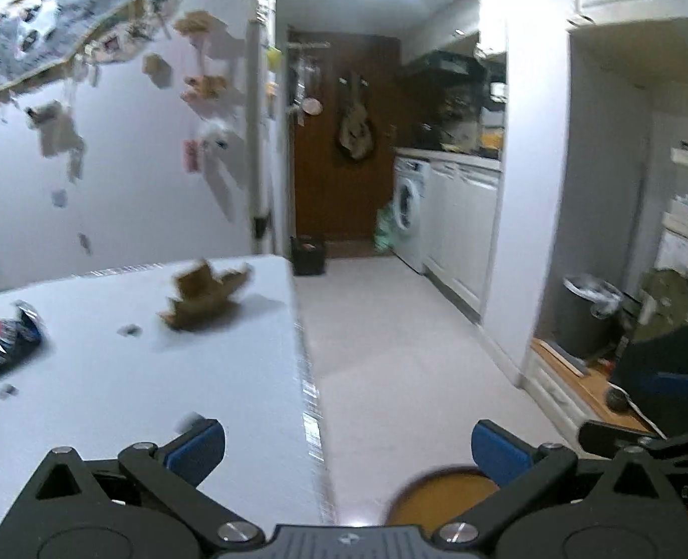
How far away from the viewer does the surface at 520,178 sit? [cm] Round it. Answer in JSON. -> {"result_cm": 142}
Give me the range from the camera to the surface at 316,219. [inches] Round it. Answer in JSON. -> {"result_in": 127}
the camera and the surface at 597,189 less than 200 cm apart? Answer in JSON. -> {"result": true}
